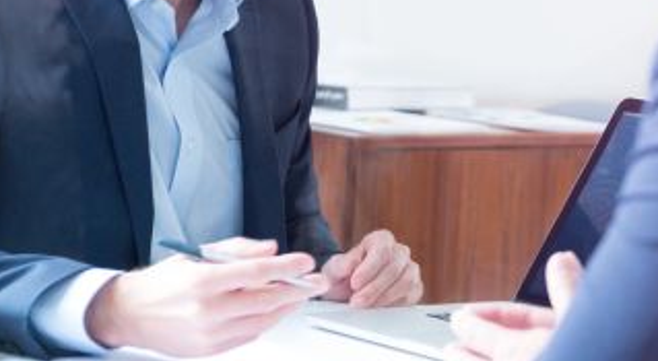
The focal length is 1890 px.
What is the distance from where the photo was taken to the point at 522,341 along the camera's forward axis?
59.8 inches

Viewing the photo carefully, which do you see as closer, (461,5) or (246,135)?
(461,5)

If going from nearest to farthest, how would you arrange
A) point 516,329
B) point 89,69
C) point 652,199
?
point 652,199 → point 516,329 → point 89,69

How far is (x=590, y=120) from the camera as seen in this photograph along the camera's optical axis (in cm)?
164

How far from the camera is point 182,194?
1.94 metres

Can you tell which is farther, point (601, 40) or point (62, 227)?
point (62, 227)

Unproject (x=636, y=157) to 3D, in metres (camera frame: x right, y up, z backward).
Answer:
(0.20, 0.01, -1.24)

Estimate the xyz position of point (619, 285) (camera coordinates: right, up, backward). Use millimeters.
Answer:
(186, -68, -1210)

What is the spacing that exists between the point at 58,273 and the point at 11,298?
5 centimetres

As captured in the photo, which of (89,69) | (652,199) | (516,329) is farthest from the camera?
(89,69)

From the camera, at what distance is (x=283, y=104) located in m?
1.91

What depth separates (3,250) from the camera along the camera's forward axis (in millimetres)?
1924

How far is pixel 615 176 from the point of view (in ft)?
5.20

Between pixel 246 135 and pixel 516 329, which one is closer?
pixel 516 329

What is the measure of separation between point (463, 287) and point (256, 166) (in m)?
0.26

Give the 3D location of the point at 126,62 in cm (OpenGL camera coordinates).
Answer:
(-20, 12, -190)

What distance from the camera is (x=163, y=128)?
193 centimetres

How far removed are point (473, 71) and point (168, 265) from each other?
0.35 metres

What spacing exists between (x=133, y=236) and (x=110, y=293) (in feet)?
0.44

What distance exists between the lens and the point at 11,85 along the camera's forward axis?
1.92 metres

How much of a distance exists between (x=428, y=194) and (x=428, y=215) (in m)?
0.03

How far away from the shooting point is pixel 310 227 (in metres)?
1.96

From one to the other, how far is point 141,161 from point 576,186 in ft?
1.50
